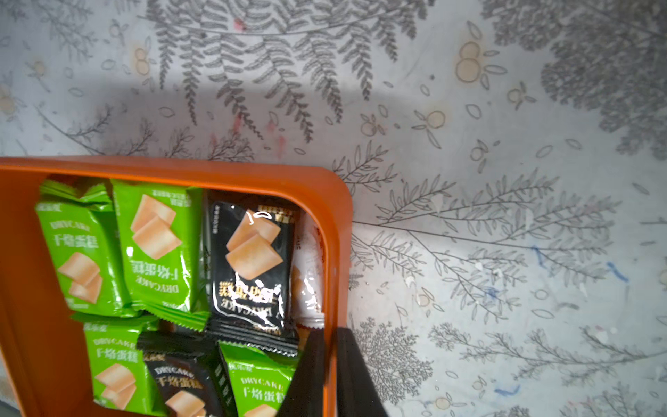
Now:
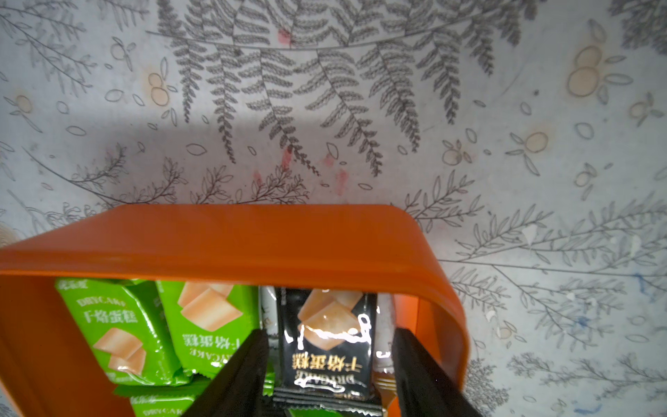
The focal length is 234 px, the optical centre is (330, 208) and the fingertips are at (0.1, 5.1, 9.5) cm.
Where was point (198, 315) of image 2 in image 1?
[146, 241]
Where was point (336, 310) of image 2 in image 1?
[258, 242]
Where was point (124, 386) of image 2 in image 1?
[80, 313]
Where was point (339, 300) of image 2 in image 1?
[261, 233]
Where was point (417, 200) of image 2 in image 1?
[342, 166]
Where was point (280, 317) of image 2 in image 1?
[211, 244]
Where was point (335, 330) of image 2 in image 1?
[256, 261]
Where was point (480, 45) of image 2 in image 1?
[385, 37]
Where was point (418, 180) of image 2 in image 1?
[342, 147]
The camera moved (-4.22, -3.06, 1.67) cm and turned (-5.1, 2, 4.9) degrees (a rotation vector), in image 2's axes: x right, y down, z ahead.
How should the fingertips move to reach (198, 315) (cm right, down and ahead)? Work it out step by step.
Same point in image 1: (146, 241)
Lens distortion: small
Corrected for the turn = (146, 241) rotated by (5.1, -2, -4.9) degrees = (137, 237)
Parallax in y = 237 − 315 = -78 px
Pixels from centre = 237 − 208 = 29 px
Depth = (focal length × move down − pixels from centre × move ahead) ÷ parallax = (234 × (-3.06) − 29 × 1.67) ÷ (-78) = (-716.04 − 48.43) ÷ (-78) = -764.47 ÷ (-78) = 9.8 cm
Right of the camera ≈ -5.5 cm
Down from the camera ≈ 4.2 cm
From the fingertips = (right, down, depth) − fingertips = (-5.5, 4.2, 9.8) − (0.1, 5.1, 9.5) = (-5.6, -0.9, 0.3) cm
Would closing now pinch that exact spot? no
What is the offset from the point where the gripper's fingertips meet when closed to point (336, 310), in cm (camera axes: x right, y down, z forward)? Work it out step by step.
Same point in image 1: (258, 242)
Lens distortion: small
Corrected for the turn = (258, 242) rotated by (5.1, -2, -4.9) degrees = (252, 228)
Parallax in x = 252 − 336 = -84 px
Pixels from centre = 252 − 330 = -78 px
Depth = (focal length × move right − pixels from centre × move ahead) ÷ parallax = (234 × (-4.22) − (-78) × 1.67) ÷ (-84) = (-987.48 − (-130.26)) ÷ (-84) = -857.22 ÷ (-84) = 10.2 cm
Right of the camera ≈ 0.3 cm
Down from the camera ≈ 4.2 cm
From the fingertips = (right, down, depth) − fingertips = (0.3, 4.2, 10.2) − (0.1, 5.1, 9.5) = (0.2, -0.9, 0.7) cm
Would closing now pinch that exact spot? maybe
